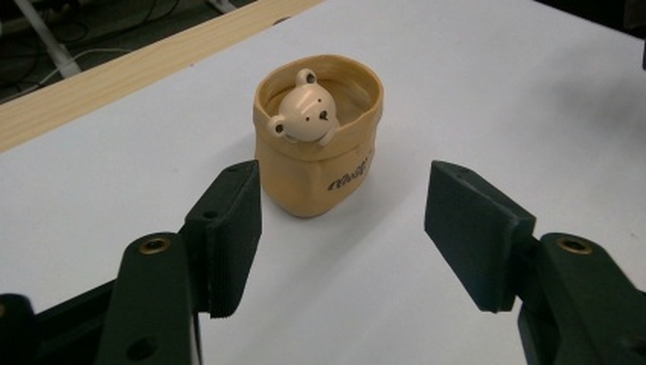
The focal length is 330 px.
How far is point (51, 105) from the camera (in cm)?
32.3
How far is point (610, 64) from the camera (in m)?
0.348
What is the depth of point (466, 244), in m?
0.089
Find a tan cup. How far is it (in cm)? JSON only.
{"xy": [313, 174], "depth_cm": 19.2}
